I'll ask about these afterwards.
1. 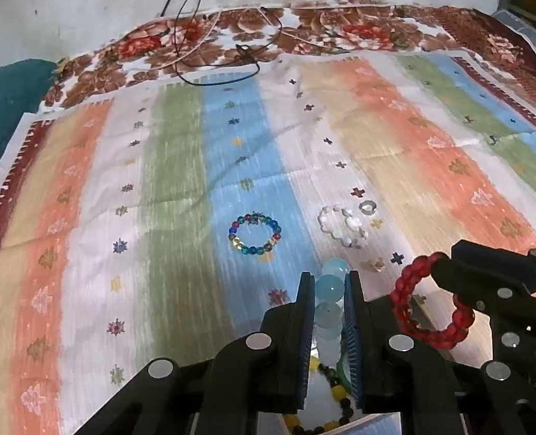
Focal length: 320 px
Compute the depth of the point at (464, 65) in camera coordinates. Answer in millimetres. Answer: Around 724 millimeters
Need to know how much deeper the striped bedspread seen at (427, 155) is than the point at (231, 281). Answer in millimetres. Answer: Around 112 millimeters
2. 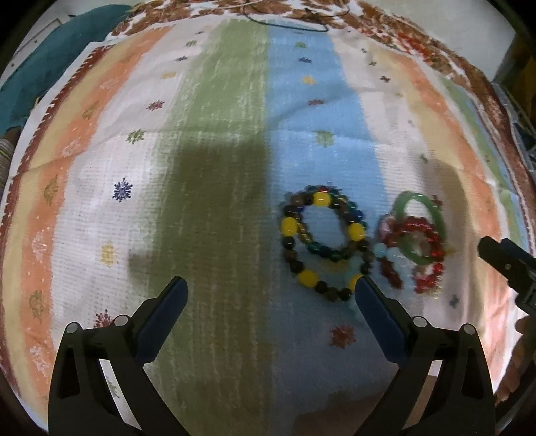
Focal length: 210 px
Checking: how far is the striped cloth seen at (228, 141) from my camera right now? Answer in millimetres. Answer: Around 176 millimeters
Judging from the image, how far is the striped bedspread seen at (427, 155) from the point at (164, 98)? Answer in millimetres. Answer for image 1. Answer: Around 545 millimeters
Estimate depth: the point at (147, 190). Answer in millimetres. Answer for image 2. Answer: Around 151 millimeters
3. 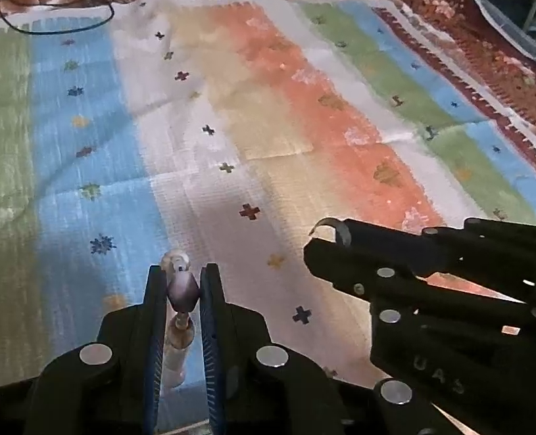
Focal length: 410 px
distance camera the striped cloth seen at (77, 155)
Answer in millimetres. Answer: Around 386 millimeters
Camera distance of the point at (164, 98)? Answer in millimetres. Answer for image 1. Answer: Around 638 millimeters
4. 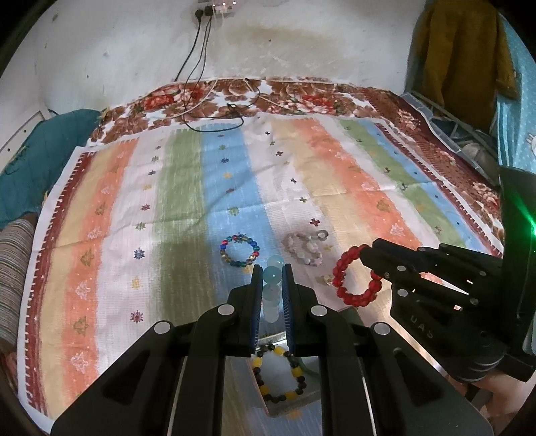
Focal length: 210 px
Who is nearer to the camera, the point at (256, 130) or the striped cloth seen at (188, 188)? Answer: The striped cloth seen at (188, 188)
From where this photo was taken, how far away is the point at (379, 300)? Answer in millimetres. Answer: Around 288 millimeters
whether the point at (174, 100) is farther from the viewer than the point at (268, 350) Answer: Yes
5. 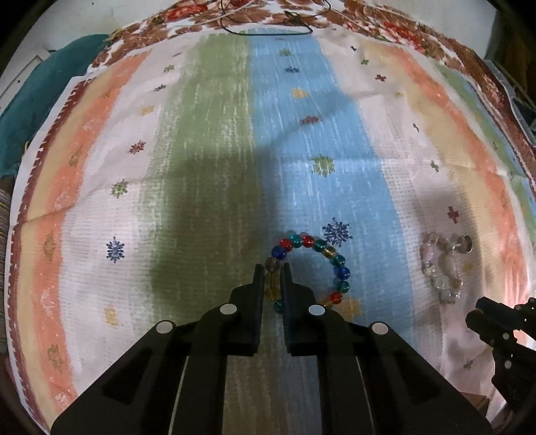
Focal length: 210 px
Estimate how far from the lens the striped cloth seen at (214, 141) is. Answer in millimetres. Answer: Around 180 millimeters
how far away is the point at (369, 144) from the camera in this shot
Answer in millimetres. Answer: Around 179 millimeters
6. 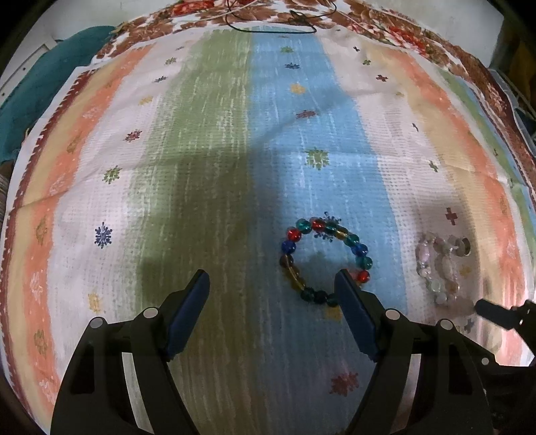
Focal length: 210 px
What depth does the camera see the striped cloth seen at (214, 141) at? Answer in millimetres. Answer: Around 170 millimeters
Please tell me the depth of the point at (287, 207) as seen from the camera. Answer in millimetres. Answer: Around 150 millimeters
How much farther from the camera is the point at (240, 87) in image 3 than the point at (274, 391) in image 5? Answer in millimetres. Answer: 411 millimeters
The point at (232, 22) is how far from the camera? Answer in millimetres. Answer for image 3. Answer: Around 635 millimeters
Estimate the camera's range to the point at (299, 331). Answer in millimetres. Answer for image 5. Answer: Around 67 millimeters
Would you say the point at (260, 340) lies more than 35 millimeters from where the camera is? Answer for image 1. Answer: Yes
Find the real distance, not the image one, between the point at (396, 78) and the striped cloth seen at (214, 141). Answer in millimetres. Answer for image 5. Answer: Around 323 millimeters
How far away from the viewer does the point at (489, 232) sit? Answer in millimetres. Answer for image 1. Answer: Around 352 millimeters
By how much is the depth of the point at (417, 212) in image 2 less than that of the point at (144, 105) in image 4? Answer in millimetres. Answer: 480 millimeters
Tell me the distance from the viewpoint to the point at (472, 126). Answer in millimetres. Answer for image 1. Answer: Around 520 millimeters
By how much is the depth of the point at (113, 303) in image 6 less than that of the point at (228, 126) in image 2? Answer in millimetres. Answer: 69 millimeters
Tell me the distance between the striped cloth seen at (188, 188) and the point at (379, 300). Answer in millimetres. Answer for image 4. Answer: Around 433 millimeters
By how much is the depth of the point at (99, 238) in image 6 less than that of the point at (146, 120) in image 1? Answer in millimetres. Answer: 455 millimeters
